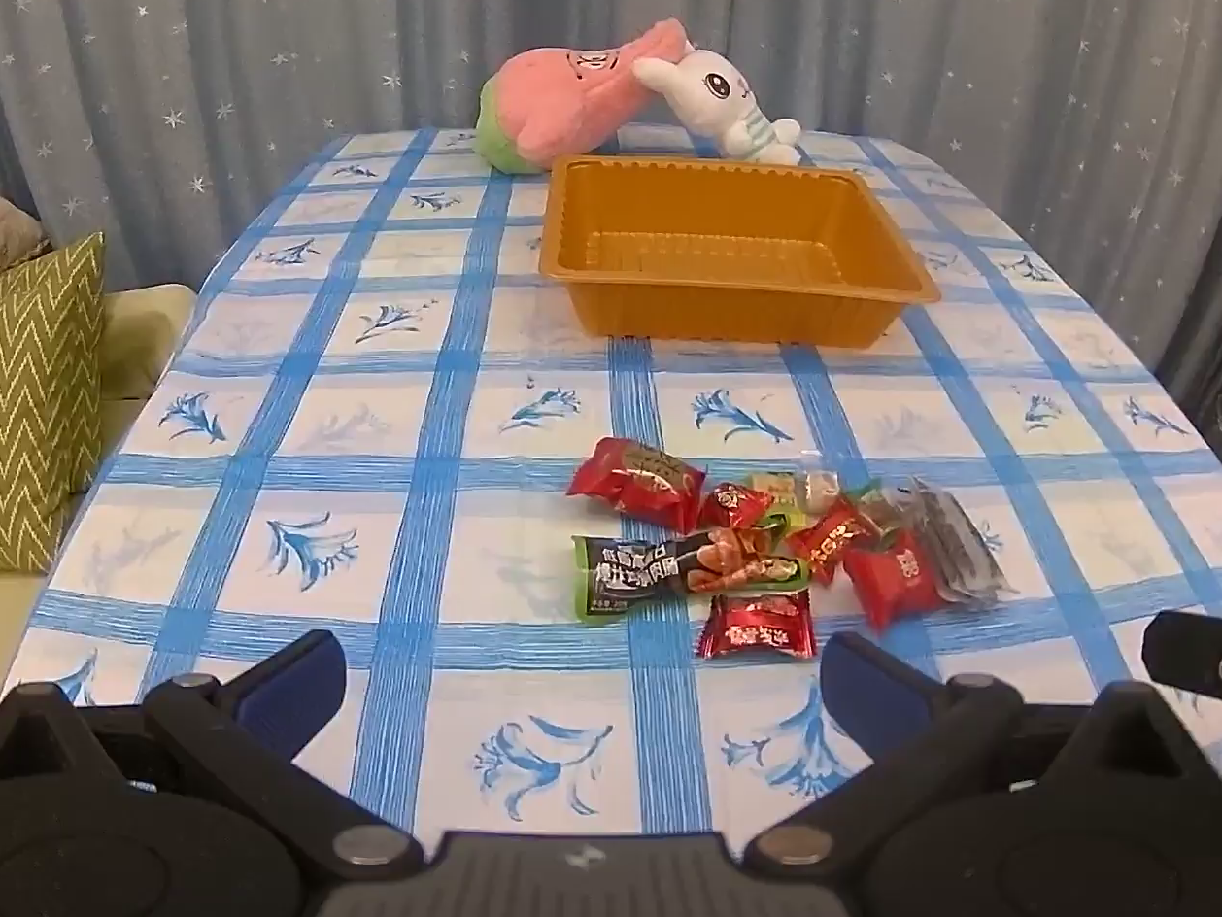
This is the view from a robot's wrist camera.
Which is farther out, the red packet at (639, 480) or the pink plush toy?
the pink plush toy
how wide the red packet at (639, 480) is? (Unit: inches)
1.5 inches
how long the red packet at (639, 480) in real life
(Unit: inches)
2.4 inches
